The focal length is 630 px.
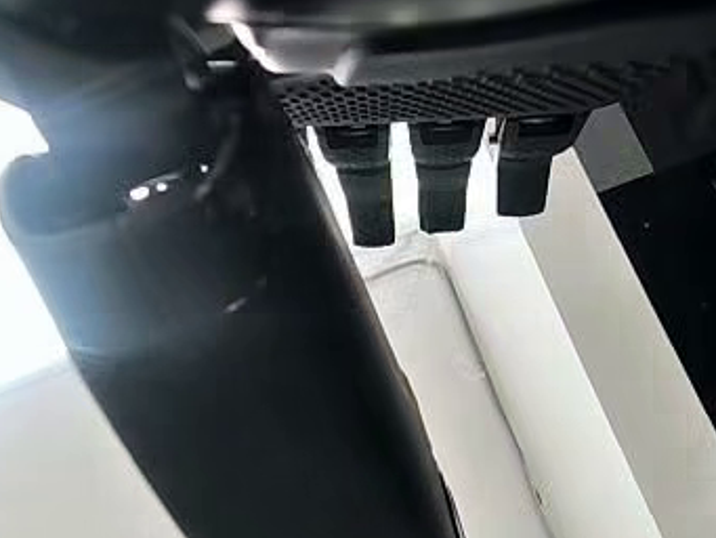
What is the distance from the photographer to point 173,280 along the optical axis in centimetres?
5.7

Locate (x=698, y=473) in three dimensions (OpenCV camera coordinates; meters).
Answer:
(0.131, 0.079, 0.243)

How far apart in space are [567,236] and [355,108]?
0.21 metres

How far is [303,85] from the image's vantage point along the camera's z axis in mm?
79

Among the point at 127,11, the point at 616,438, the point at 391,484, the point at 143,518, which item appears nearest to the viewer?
the point at 127,11

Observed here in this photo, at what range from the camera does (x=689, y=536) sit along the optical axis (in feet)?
0.78

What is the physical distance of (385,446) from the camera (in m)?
0.07

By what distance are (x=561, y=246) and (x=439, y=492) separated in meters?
0.21

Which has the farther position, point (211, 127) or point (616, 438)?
point (616, 438)

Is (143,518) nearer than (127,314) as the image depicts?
No

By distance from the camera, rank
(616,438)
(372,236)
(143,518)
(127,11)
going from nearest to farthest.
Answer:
1. (127,11)
2. (372,236)
3. (616,438)
4. (143,518)

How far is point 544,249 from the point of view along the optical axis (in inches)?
10.98

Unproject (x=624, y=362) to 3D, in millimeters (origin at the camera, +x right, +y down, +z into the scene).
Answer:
(110, 39, 260)

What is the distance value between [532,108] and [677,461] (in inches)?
8.30

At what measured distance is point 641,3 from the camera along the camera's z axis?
4.8cm

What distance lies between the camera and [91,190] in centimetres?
5.6

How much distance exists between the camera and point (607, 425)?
25.9cm

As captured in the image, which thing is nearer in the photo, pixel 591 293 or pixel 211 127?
pixel 211 127

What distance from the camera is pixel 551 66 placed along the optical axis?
63 mm

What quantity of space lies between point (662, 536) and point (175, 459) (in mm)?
237

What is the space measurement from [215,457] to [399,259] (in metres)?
0.73

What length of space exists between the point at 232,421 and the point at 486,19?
0.145 ft

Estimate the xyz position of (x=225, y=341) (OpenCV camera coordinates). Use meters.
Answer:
(-0.013, 0.007, 0.061)
